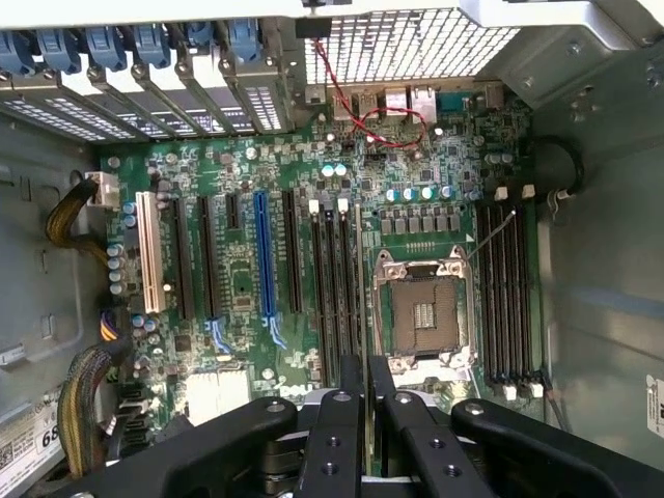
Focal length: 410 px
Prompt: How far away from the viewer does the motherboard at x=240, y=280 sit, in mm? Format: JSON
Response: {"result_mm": 307}

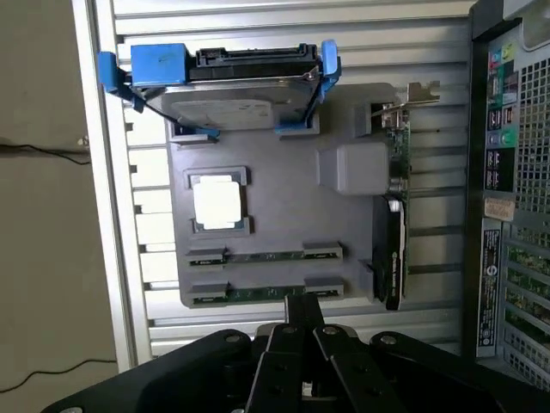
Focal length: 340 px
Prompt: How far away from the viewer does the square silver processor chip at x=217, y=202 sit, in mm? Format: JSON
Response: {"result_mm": 312}

